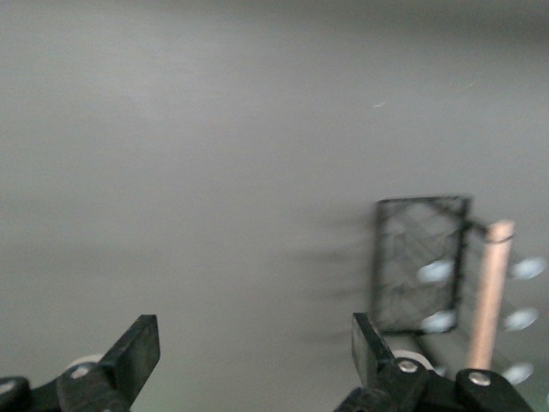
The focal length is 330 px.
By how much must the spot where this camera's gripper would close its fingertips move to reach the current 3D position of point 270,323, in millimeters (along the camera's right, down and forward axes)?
(0, 123, 379)

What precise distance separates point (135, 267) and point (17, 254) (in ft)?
0.594

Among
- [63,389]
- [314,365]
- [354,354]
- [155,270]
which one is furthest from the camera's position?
[314,365]

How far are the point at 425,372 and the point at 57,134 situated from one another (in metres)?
0.536

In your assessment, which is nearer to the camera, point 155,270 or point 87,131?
point 87,131

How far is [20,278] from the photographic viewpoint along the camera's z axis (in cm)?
51.9

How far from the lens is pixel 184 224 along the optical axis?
503mm

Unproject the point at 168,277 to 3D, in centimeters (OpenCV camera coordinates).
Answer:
(-17.1, 10.7, 52.2)

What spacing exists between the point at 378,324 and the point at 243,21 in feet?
1.646

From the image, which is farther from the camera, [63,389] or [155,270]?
[155,270]

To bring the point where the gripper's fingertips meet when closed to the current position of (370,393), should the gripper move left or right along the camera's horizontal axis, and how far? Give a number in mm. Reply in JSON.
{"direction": "right", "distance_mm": 34}

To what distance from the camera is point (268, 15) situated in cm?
43.8

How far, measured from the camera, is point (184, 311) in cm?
53.6

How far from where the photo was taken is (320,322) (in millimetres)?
545

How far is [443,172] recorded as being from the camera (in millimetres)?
490

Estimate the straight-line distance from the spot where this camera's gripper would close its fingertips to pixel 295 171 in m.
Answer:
0.346

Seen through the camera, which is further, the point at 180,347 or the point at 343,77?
the point at 180,347

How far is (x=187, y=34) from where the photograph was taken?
1.450 ft

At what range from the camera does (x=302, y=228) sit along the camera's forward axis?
1.666ft

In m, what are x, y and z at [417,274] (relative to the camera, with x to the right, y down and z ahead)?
(0.223, 0.103, 0.527)

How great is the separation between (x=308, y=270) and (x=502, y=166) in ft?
1.079

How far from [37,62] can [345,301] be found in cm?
56.5

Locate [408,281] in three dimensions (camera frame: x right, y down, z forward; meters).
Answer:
(0.210, 0.114, 0.530)

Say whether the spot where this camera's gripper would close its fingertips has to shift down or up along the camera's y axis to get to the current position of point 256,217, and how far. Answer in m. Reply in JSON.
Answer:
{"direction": "up", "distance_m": 0.050}

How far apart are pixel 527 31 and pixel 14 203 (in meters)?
0.767

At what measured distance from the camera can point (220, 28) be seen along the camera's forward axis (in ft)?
1.447

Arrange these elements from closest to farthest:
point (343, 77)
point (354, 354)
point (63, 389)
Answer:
point (63, 389) → point (354, 354) → point (343, 77)
